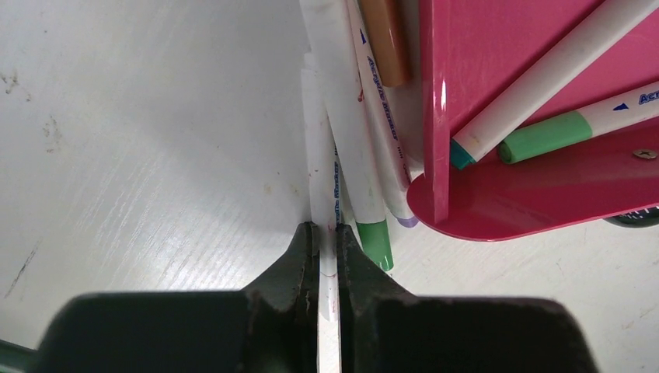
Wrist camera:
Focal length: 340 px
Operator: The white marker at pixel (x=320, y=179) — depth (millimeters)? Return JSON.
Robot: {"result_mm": 134}
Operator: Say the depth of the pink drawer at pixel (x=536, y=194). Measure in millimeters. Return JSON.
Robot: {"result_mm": 118}
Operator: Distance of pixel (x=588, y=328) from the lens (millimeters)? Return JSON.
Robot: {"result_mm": 213}
